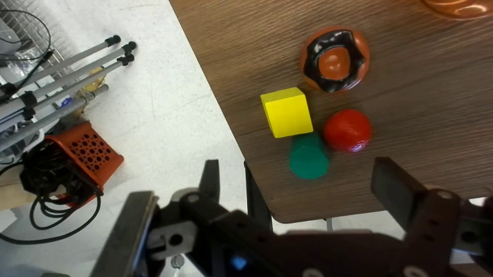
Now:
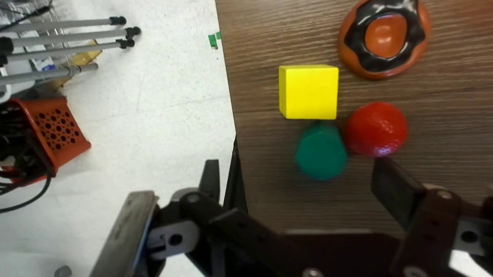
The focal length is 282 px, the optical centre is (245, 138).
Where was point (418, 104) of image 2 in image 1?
[379, 101]
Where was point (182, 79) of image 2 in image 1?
[186, 79]
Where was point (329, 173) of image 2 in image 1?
[318, 173]
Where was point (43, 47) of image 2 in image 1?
[60, 89]
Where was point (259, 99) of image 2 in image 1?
[251, 122]
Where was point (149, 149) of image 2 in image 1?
[175, 149]
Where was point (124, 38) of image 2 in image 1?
[124, 55]
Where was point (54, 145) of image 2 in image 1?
[93, 166]
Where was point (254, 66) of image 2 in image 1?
[240, 99]
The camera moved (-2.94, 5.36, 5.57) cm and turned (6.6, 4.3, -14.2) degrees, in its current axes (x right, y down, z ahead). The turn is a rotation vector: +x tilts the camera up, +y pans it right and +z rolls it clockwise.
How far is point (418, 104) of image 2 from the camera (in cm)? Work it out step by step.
In image 1: (379, 101)
Lens distortion: small
Without the rotation = (379, 101) rotated by (-6.6, -4.3, 14.2) degrees = (355, 164)
Disparity in x = 355 - 418 = -63 px
Pixels from centre = 355 - 245 = 110 px
Depth = (focal length × move right - pixels from centre × move ahead) / disparity = (282 × (-2.94) - 110 × 5.57) / (-63) = (-829.08 - 612.7) / (-63) = -1441.78 / (-63) = 22.9 cm
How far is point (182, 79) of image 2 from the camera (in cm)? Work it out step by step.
In image 1: (186, 79)
Lens distortion: small
Without the rotation = (186, 79) rotated by (-6.6, -4.3, 14.2) degrees = (178, 96)
Disparity in y = 96 - 79 = 17 px
Pixels from centre = 96 - 138 = -42 px
Depth = (focal length × move down - pixels from centre × move ahead) / disparity = (282 × 5.36 - (-42) × 5.57) / 17 = (1511.52 - (-233.94)) / 17 = 1745.46 / 17 = 102.7 cm
